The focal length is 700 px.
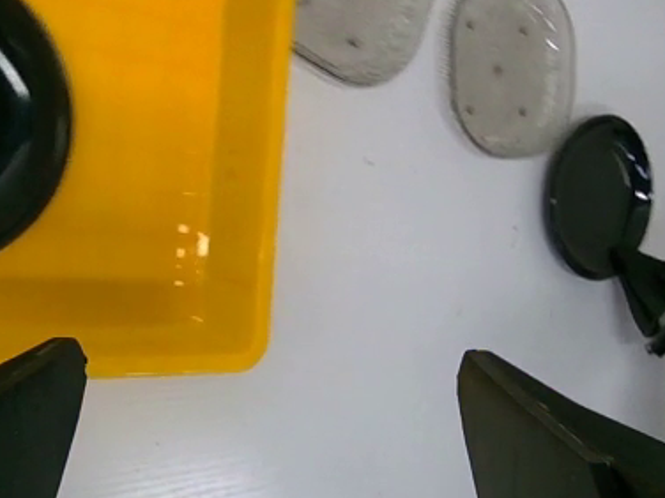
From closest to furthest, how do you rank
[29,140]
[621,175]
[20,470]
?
[20,470]
[29,140]
[621,175]

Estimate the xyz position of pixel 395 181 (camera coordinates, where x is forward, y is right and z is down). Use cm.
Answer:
(52.4, 4.6, -5.0)

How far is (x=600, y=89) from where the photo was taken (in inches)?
25.88

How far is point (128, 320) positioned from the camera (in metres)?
0.411

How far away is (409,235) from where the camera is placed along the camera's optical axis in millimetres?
536

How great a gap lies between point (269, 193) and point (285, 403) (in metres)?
0.166

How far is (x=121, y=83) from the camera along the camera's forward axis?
396 millimetres

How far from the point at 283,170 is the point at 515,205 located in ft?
0.762

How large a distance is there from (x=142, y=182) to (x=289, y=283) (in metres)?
0.124

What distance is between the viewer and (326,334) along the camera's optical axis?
49.8 centimetres

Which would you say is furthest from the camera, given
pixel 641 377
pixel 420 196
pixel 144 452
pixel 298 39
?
pixel 641 377

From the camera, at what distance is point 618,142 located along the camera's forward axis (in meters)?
0.664

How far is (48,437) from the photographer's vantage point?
0.128m

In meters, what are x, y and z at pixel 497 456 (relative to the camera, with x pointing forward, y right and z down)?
(0.119, 0.028, 0.036)

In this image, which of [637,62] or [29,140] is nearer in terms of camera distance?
[29,140]

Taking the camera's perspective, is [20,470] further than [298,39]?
No

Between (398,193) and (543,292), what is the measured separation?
7.65 inches

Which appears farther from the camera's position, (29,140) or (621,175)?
(621,175)

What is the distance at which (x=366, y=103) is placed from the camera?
0.504 m

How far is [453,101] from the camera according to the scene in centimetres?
55.0

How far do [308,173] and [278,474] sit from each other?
211mm

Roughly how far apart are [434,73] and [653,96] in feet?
0.962

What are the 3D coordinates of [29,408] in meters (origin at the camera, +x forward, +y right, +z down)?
(0.119, -0.054, 0.028)
